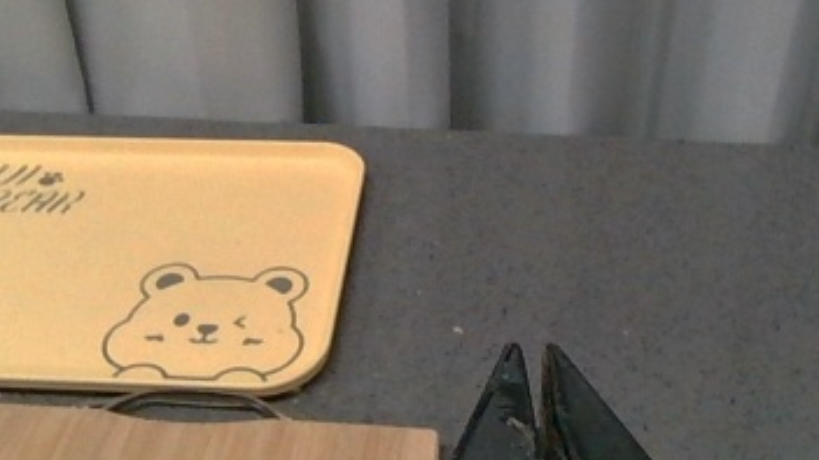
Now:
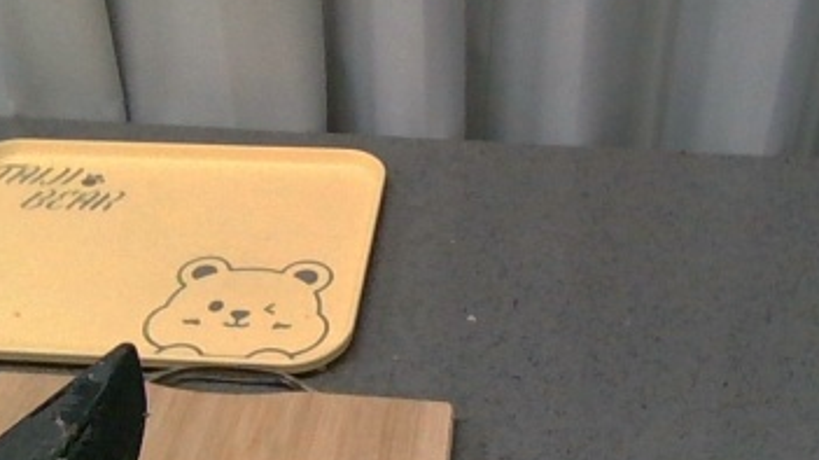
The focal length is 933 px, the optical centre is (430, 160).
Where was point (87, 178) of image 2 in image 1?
[45, 177]
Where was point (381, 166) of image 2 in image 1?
[360, 161]
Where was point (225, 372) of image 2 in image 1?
[190, 396]
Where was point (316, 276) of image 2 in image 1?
[290, 285]
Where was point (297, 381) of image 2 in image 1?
[269, 406]
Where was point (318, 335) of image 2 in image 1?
[292, 351]
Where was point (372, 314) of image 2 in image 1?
[351, 326]
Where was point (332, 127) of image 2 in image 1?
[309, 116]
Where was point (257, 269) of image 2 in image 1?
[227, 278]
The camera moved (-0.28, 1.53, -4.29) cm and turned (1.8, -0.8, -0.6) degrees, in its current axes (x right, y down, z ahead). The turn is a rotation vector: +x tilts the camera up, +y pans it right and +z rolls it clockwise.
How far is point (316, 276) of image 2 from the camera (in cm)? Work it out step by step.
Same point in image 1: (290, 285)
Lens distortion: small
Corrected for the turn = (290, 285) rotated by (-1.8, 0.8, 0.6) degrees = (301, 313)
Disparity in y = 313 - 276 = 37 px
Pixels from centre = 313 - 160 = 153 px
Depth = (focal length × move down - pixels from centre × move ahead) / disparity = (933 × 1.53 - 153 × (-4.29)) / 37 = (1427.49 - (-656.37)) / 37 = 2083.86 / 37 = 56.3 cm
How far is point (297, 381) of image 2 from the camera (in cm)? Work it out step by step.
Same point in image 1: (269, 406)
Lens distortion: small
Corrected for the turn = (269, 406) rotated by (-1.8, 0.8, 0.6) degrees = (278, 435)
Disparity in y = 435 - 381 = 54 px
Pixels from centre = 435 - 160 = 275 px
Depth = (focal length × move down - pixels from centre × move ahead) / disparity = (933 × 1.53 - 275 × (-4.29)) / 54 = (1427.49 - (-1179.75)) / 54 = 2607.24 / 54 = 48.3 cm
